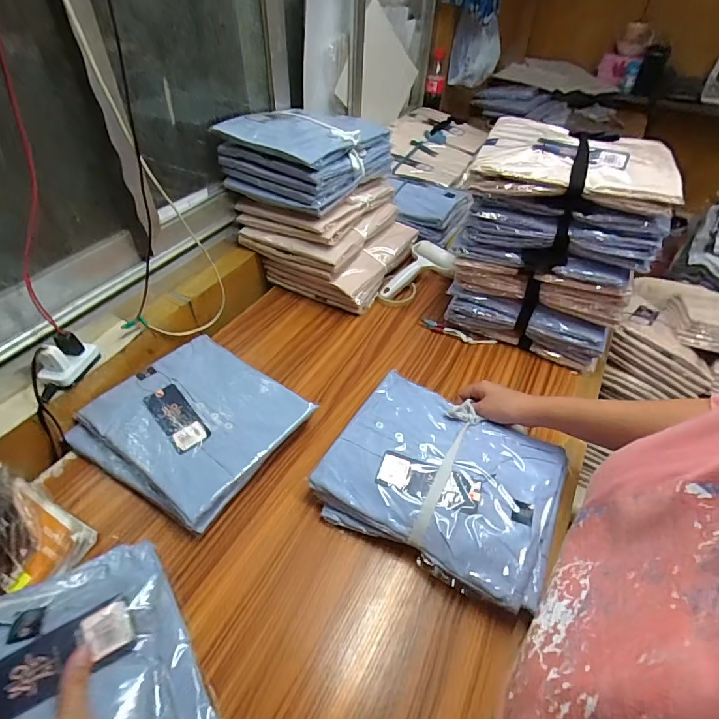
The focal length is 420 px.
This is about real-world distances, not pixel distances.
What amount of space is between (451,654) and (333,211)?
65.2 cm

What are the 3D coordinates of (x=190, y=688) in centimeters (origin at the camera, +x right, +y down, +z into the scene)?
(-15.2, 29.7, 38.1)

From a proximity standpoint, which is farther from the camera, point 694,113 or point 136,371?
point 694,113

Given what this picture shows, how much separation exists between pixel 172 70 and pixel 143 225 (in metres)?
0.314

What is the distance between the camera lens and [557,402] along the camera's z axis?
0.520 m

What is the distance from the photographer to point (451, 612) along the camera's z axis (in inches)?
17.86

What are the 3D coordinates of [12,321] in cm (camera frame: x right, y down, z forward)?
(-47.3, -5.2, 57.5)

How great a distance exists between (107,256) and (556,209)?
680 mm

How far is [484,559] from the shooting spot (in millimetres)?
444

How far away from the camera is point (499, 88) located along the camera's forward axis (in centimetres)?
160.3

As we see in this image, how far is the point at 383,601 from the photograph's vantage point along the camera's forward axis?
1.508 feet

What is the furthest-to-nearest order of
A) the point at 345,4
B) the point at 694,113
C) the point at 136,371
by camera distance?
1. the point at 694,113
2. the point at 345,4
3. the point at 136,371

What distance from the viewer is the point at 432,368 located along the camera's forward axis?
0.716m

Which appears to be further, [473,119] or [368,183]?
[473,119]

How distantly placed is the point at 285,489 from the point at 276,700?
0.215 meters

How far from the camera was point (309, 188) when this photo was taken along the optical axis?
0.673m

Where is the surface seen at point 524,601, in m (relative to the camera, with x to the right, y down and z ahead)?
(0.167, 0.244, 0.425)

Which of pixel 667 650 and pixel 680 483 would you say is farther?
pixel 680 483

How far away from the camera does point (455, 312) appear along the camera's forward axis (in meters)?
0.744

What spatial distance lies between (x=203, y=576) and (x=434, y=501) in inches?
10.59

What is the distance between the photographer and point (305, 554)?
0.490 m

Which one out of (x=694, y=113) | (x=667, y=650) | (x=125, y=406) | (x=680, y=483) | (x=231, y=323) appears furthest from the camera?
(x=694, y=113)

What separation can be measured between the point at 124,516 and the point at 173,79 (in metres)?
0.723
